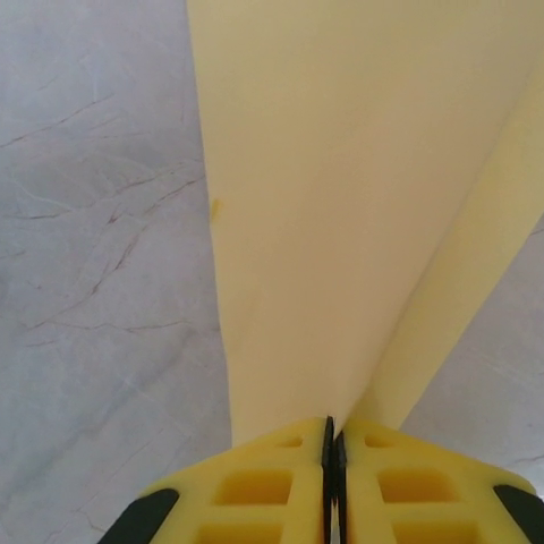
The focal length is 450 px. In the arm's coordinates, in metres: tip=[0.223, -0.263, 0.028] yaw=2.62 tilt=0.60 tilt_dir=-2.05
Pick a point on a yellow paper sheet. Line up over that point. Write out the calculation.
Yellow paper sheet: pixel (355, 116)
Where the gripper would land: (335, 428)
Gap right in the picture ≈ 0.005 m
Gap up in the picture ≈ 0.077 m
Picture right, in the arm's axes = (cos(yaw), sin(yaw)) = (cos(2.62), sin(2.62)) = (-0.867, 0.498)
Picture up, in the arm's axes = (-sin(yaw), cos(yaw)) = (-0.498, -0.867)
Move = gap right · picture right + gap up · picture up = 0.005 · (-0.867, 0.498) + 0.077 · (-0.498, -0.867) = (-0.043, -0.064) m
New position = tip + move = (0.223, -0.263) + (-0.043, -0.064) = (0.180, -0.327) m
Length of the move = √((-0.043)² + (-0.064)²) = 0.077 m
Lined up already (within 0.02 m)? 0.077 ≥ 0.02, so no
